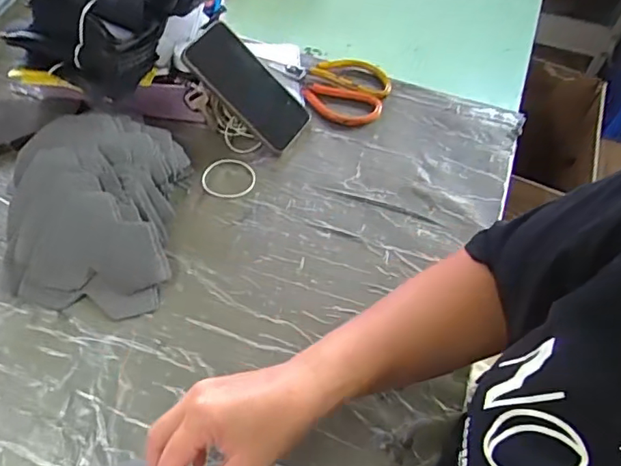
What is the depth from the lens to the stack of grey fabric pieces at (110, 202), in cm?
53.9
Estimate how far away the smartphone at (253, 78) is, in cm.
61.9
